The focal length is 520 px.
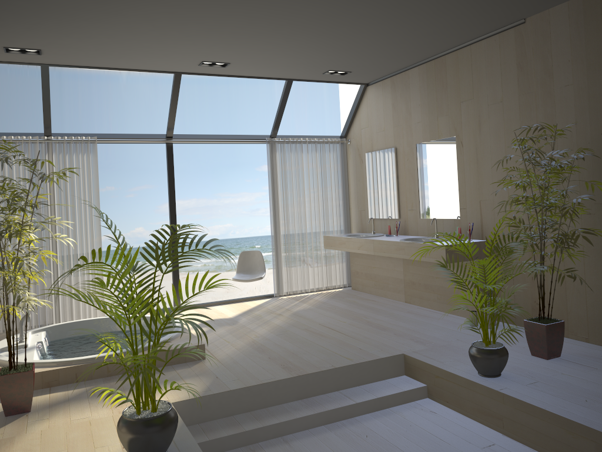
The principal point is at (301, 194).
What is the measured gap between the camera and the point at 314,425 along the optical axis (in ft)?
11.4

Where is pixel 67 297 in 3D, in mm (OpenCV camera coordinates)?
(-2577, 1132, 5738)

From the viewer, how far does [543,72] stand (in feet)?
14.6

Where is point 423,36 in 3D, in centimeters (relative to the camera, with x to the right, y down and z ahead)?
(116, -150, 494)

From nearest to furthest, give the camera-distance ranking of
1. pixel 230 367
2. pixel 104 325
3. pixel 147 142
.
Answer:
pixel 230 367 < pixel 104 325 < pixel 147 142

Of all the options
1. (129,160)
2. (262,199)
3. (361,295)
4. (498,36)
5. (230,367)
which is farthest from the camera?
(262,199)

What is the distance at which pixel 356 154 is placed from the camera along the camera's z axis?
23.6 feet

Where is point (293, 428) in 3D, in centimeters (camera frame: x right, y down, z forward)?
(-5, 153, 341)

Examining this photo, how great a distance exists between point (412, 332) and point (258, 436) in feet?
6.49

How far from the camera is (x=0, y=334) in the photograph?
4993 mm

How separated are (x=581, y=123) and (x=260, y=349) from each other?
322 centimetres

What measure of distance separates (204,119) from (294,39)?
12407 millimetres

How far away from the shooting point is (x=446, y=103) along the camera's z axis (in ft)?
18.2

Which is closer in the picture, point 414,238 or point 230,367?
point 230,367

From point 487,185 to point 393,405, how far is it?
237cm

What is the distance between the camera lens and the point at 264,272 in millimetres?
6348

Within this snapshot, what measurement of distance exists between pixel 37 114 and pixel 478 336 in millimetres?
14156

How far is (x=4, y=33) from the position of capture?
14.1ft

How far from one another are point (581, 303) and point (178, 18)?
3971 mm

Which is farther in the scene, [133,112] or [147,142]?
[133,112]

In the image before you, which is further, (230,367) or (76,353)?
(76,353)

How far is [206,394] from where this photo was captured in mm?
3476

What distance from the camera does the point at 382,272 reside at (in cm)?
651
